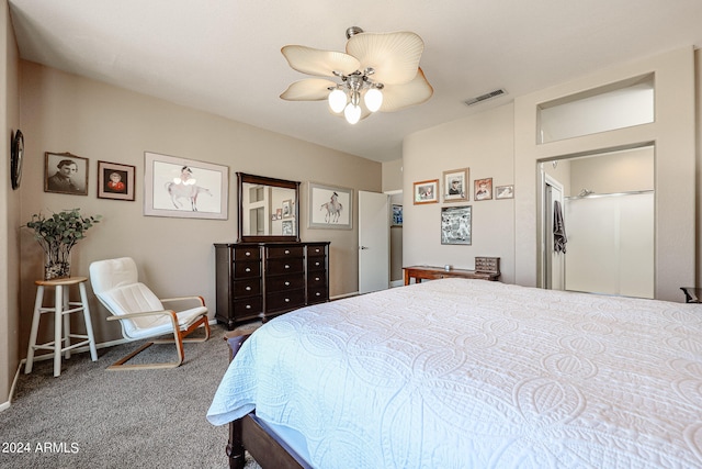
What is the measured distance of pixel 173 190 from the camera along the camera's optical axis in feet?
11.1

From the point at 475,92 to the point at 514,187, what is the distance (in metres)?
1.15

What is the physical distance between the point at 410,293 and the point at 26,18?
129 inches

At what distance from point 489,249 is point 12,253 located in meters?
4.45

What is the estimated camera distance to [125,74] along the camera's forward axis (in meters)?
2.78

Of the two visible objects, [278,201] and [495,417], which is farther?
[278,201]

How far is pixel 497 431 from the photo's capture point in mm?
605

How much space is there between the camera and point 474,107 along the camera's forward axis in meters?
3.53

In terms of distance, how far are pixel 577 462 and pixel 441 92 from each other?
11.0 ft

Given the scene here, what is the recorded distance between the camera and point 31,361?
2.34 meters

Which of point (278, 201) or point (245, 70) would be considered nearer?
point (245, 70)

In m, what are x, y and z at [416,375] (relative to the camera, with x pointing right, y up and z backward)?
(0.18, -0.38, -0.79)

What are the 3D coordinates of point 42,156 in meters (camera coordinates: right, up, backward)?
(-2.78, 0.70, -2.64)

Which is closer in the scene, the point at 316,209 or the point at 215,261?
the point at 215,261

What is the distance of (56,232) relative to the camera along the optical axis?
2.47 metres

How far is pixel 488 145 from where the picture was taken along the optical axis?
12.0 feet

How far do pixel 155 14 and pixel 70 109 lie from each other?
153 cm

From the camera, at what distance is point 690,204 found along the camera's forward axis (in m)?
2.45

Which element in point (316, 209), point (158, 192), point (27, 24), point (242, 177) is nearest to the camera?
point (27, 24)

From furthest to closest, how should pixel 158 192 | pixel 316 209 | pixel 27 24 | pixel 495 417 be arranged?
pixel 316 209 > pixel 158 192 > pixel 27 24 > pixel 495 417

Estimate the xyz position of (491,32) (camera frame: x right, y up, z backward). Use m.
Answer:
(1.07, 1.53, -2.23)

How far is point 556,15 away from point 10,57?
387cm

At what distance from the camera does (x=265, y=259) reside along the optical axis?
3.69 meters
